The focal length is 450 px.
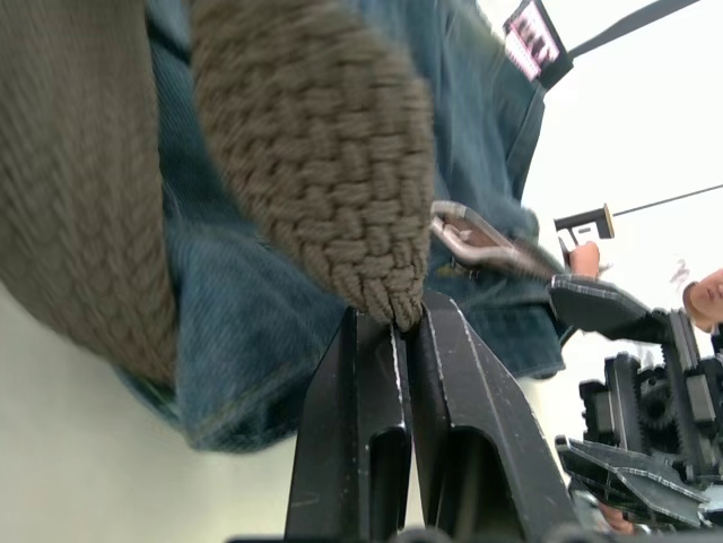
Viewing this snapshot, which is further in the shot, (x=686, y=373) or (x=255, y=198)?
(x=686, y=373)

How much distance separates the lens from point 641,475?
163mm

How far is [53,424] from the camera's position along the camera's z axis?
0.095 m

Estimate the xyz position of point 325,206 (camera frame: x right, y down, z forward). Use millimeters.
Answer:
(-5, -9, 65)

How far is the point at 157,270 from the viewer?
8.0 centimetres

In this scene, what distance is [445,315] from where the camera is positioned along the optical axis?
3.04 inches

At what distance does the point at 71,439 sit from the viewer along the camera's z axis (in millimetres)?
97

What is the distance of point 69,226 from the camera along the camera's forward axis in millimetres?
76

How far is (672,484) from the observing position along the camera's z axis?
0.166 m

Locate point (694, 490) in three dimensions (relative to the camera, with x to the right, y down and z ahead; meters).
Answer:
(0.127, 0.083, 0.169)

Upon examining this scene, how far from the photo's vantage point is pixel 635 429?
0.196 m

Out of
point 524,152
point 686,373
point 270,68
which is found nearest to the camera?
point 270,68

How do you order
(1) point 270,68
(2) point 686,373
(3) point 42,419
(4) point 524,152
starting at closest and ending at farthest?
(1) point 270,68
(3) point 42,419
(2) point 686,373
(4) point 524,152

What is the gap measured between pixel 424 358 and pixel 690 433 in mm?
175

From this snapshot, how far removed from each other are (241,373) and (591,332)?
0.172m

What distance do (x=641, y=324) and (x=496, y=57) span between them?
0.295m

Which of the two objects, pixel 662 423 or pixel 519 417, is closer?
pixel 519 417

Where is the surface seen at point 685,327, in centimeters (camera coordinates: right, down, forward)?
(14.6, 2.5, 20.0)

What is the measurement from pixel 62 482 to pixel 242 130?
89 mm

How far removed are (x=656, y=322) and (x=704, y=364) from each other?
0.081ft

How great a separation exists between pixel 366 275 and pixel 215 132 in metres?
0.031

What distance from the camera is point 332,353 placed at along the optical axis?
0.070 m

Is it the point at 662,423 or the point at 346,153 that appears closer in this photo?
the point at 346,153
